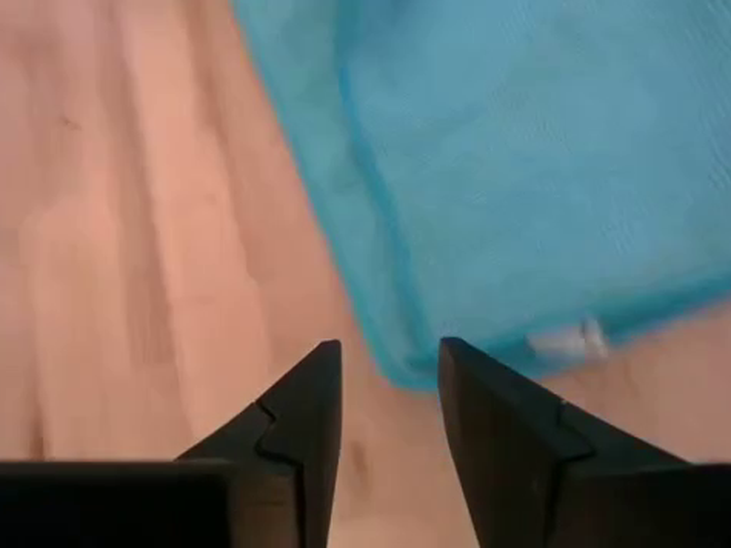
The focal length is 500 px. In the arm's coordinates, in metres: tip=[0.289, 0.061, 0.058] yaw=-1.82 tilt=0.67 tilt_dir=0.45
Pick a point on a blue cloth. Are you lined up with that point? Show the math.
Blue cloth: at (562, 147)
Going straight down, the gripper lands at: (462, 353)
Gap right in the picture ≈ 0.035 m
Gap up in the picture ≈ 0.067 m
Picture right, in the arm's axes = (cos(yaw), sin(yaw)) = (cos(-1.82), sin(-1.82)) = (-0.247, -0.969)
Picture up, in the arm's axes = (-sin(yaw), cos(yaw)) = (0.969, -0.247)
Move = gap right × picture right + gap up × picture up = 0.035 × (-0.247, -0.969) + 0.067 × (0.969, -0.247) = (0.056, -0.050) m
Target = tip + move = (0.289, 0.061) + (0.056, -0.050) = (0.345, 0.011) m
Length of the move = √(0.056² + (-0.050)²) = 0.075 m
Lined up (within 0.02 m)? 0.075 ≥ 0.02, so no
